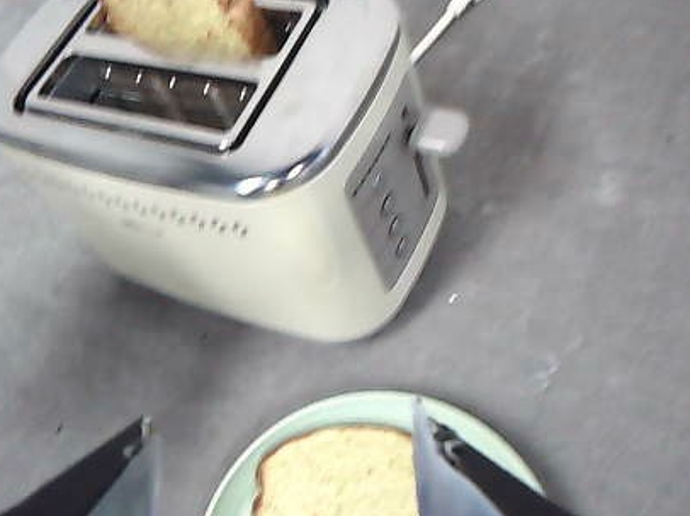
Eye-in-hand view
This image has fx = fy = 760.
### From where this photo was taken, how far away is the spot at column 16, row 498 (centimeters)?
50 centimeters.

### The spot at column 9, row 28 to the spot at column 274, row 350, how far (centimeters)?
54 centimeters.

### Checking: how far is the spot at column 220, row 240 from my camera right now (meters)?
0.41 meters.

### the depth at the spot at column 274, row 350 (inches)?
20 inches.

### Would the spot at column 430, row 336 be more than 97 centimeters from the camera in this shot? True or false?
False.

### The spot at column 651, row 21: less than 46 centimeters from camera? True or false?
False.

